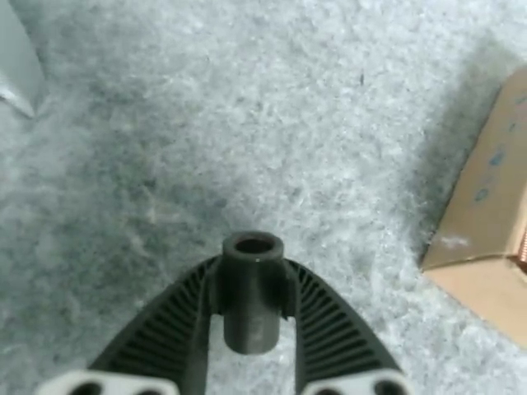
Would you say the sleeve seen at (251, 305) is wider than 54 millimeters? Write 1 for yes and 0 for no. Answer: 0
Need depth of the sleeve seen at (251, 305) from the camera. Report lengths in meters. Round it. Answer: 0.11
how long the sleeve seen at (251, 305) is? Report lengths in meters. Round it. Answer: 0.04
